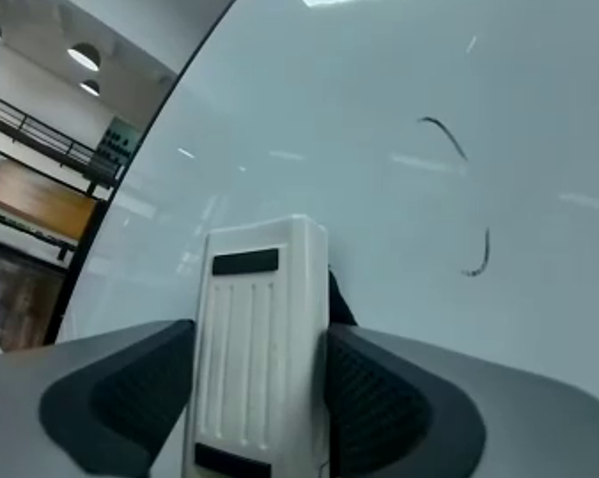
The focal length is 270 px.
Has point (295, 208) got more than 37 centimetres of space between it and the camera?

no

Has point (474, 156) got more than 4 centimetres of space between it and the camera?

yes

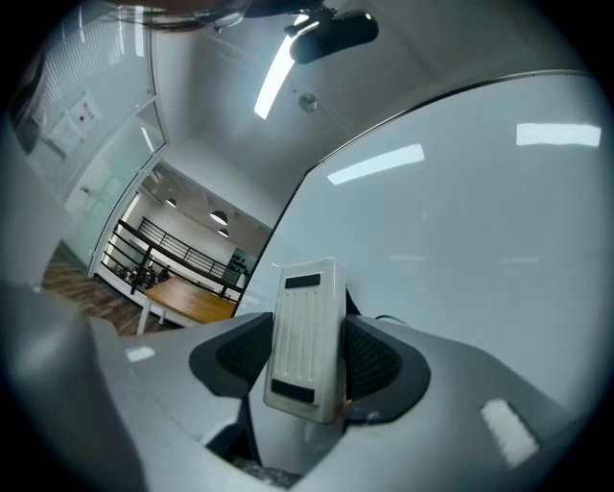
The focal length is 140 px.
Has point (302, 225) got more than 20 centimetres of space between it and the camera?

yes

Has point (261, 219) got more than 120 centimetres of space between it and the camera?

yes

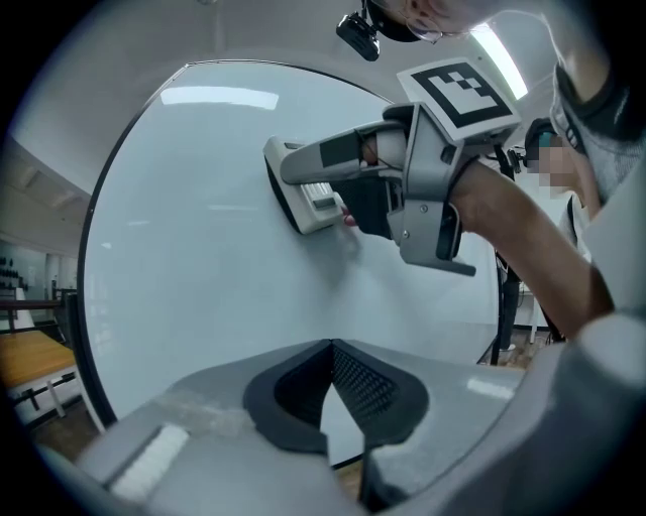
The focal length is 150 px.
Has point (324, 271) got more than 9 centimetres of space between it and the camera?

yes

Has point (463, 250) got more than 60 centimetres of space between it and the camera?

no

